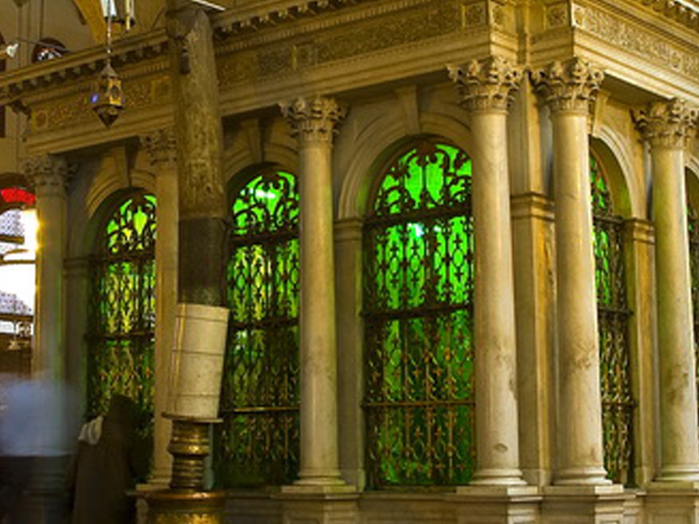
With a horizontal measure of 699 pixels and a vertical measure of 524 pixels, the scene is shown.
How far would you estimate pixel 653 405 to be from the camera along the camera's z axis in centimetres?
1067

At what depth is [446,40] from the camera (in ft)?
30.8

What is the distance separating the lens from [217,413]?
32.5 ft

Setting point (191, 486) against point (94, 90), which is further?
point (94, 90)

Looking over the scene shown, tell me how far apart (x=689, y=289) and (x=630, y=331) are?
20.1 inches

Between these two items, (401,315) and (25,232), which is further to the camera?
(25,232)

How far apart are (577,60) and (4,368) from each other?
1690 centimetres

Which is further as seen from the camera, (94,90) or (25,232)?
(25,232)

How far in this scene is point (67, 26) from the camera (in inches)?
1062

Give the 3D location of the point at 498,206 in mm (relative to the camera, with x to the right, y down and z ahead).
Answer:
(899, -338, 9259)

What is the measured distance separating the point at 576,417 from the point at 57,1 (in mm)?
19521

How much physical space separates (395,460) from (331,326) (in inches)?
39.0

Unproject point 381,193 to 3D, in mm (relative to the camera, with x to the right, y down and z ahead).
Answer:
(215, -461, 10233)

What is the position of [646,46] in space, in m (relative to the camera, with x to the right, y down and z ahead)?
(1.98, -1.45, 10.31)

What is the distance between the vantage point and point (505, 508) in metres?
8.92

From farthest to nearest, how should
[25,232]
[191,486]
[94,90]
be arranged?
[25,232] → [94,90] → [191,486]

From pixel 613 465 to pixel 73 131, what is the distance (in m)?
4.70

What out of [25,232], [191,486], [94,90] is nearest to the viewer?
[191,486]

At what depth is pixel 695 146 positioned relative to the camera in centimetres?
1165

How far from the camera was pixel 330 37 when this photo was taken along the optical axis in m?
9.96

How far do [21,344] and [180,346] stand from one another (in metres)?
15.9

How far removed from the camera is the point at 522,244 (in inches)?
376

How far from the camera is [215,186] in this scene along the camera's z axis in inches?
377
